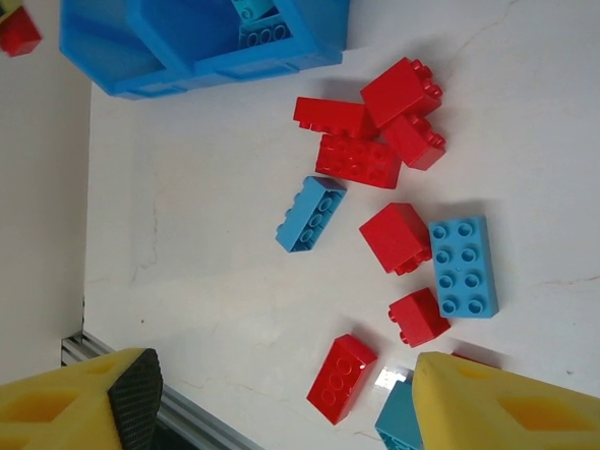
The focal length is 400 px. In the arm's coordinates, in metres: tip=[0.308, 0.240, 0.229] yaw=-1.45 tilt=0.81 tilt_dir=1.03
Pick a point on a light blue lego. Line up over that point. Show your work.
Light blue lego: at (459, 240)
Spot straight below the gripper: (489, 279)
Gap right in the picture: about -0.018 m
Gap up in the picture: about 0.023 m
Picture right, in the arm's axes = (cos(yaw), sin(yaw)) = (cos(-1.45), sin(-1.45)) = (0.121, -0.993)
Picture up, in the arm's axes = (-sin(yaw), cos(yaw)) = (0.993, 0.121)
Move = gap right * picture right + gap up * picture up = -0.018 * (0.121, -0.993) + 0.023 * (0.993, 0.121) = (0.021, 0.021) m
New position = tip + move = (0.308, 0.240) + (0.021, 0.021) = (0.329, 0.261) m
Length of the move = sqrt(0.021^2 + 0.021^2) = 0.030 m
Lined up already (within 0.02 m)? 0.030 >= 0.02, so no
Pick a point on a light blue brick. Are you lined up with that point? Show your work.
Light blue brick: at (398, 428)
Spot straight below the gripper: (489, 279)
Gap right in the picture: about -0.053 m
Gap up in the picture: about -0.104 m
Picture right, in the arm's axes = (cos(yaw), sin(yaw)) = (cos(-1.45), sin(-1.45)) = (0.121, -0.993)
Picture up, in the arm's axes = (-sin(yaw), cos(yaw)) = (0.993, 0.121)
Move = gap right * picture right + gap up * picture up = -0.053 * (0.121, -0.993) + (-0.104) * (0.993, 0.121) = (-0.110, 0.040) m
New position = tip + move = (0.308, 0.240) + (-0.110, 0.040) = (0.198, 0.280) m
Length of the move = sqrt((-0.110)^2 + 0.040^2) = 0.117 m
Lined up (within 0.02 m)? 0.117 >= 0.02, so no
